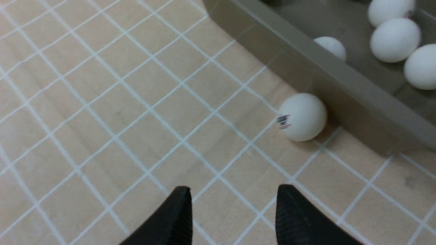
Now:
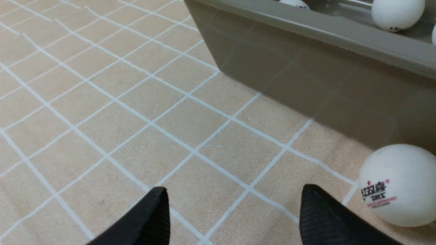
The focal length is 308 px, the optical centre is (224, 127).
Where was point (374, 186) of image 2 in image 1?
[282, 117]
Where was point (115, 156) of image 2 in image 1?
[127, 80]
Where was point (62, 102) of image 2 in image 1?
[83, 32]
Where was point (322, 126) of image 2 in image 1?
[272, 72]
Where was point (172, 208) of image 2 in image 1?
[164, 119]
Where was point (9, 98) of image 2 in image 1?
[40, 23]
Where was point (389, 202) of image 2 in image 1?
[287, 127]
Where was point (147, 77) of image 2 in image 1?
[150, 14]
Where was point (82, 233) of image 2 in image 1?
[106, 132]
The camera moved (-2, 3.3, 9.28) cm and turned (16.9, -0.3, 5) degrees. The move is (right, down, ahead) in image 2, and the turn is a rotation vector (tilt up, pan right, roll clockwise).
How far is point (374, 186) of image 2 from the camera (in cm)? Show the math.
In image 1: (282, 117)
Lens distortion: small
With the camera's turn undone = (282, 117) rotated by (-16.9, 0.3, -5) degrees = (289, 204)
Parallax in x = 289 - 374 = -85 px
Pixels from centre = 289 - 224 = 65 px
Depth = (focal length * move right - pixels from centre * move ahead) / parallax = (308 * (-2) - 65 * 9.28) / (-85) = (-616 - 603.2) / (-85) = -1219.2 / (-85) = 14.3 cm
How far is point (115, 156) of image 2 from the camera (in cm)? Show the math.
In image 1: (127, 80)
Lens distortion: small
With the camera's turn undone = (127, 80) rotated by (-16.9, 0.3, -5) degrees = (129, 180)
Parallax in y = 180 - 156 = 24 px
Pixels from centre = 180 - 127 = 53 px
Depth = (focal length * move down - pixels from centre * move ahead) / parallax = (308 * 3.3 - 53 * 9.28) / 24 = (1016.4 - 491.84) / 24 = 524.56 / 24 = 21.9 cm
